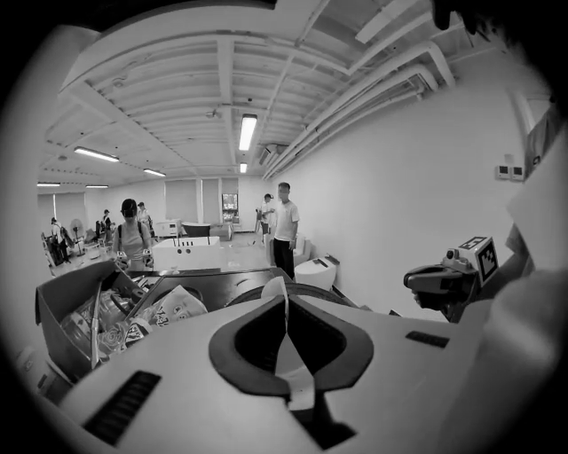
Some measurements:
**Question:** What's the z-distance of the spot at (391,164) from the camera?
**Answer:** 1.08 m

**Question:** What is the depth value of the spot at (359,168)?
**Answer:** 1.50 m

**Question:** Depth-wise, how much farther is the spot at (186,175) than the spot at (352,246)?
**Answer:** 2.16 m

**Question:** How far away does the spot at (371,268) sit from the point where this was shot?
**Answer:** 1.43 m

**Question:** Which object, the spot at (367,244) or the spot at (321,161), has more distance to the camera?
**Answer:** The spot at (321,161)

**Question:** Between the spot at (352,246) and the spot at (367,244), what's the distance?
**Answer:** 0.25 m

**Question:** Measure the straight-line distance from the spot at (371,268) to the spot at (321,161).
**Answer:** 1.96 m

